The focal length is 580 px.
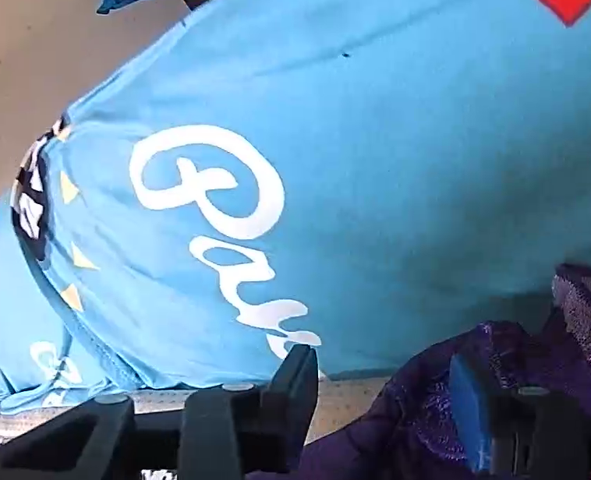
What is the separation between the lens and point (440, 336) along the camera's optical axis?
226mm

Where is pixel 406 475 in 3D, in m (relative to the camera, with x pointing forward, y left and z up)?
(0.185, -0.036, -0.081)

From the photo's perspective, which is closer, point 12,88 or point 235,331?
point 235,331

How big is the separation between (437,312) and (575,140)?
0.09 metres

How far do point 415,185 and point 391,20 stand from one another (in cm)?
5.7

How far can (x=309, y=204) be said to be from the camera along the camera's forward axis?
0.23 metres

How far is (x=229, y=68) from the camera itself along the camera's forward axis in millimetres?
221

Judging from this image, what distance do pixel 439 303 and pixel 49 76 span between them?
4.826 feet

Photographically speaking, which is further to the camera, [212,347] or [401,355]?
[212,347]

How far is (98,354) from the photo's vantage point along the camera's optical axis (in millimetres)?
374

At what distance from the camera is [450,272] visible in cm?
20.7

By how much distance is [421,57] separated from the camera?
17.5 centimetres

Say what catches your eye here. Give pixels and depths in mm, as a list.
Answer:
- purple garment [416, 464]: 185 mm

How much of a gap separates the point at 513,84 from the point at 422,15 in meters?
0.04

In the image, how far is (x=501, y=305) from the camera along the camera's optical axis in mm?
203

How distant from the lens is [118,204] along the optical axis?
291 mm

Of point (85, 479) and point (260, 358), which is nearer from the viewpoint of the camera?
point (85, 479)

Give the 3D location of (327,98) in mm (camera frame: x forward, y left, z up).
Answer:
(200, -10, 49)
